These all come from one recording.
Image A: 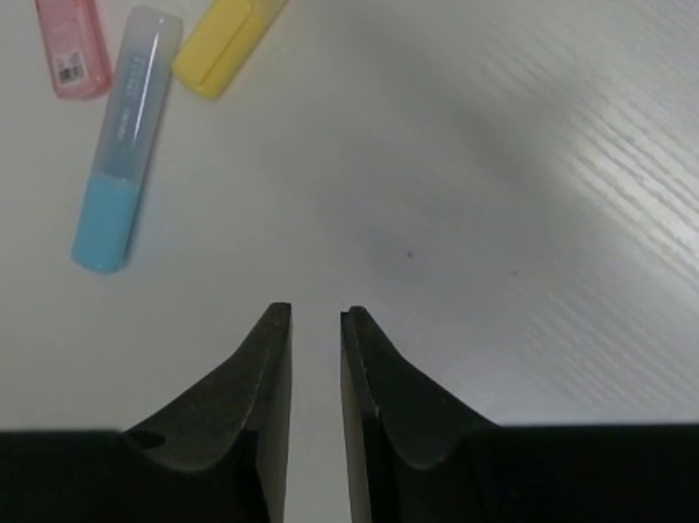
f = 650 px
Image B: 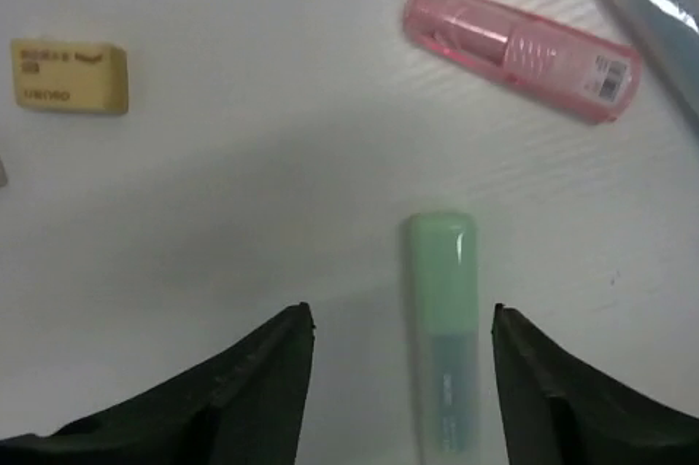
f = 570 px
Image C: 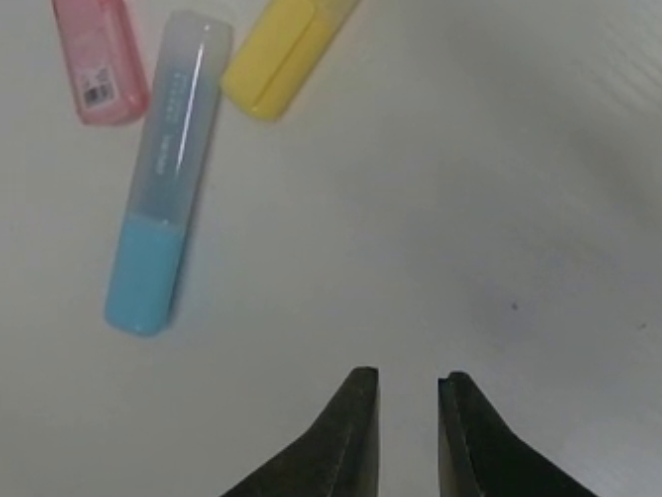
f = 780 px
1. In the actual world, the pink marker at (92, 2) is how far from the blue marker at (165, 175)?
6.7 centimetres.
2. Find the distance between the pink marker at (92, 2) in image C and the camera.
27.5 centimetres.
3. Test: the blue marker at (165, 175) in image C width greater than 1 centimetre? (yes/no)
Yes.
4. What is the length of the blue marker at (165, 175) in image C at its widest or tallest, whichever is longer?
11.6 centimetres.
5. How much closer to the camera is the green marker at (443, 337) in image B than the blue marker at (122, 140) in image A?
6.0 centimetres.
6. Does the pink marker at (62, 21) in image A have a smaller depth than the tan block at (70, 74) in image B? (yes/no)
No.
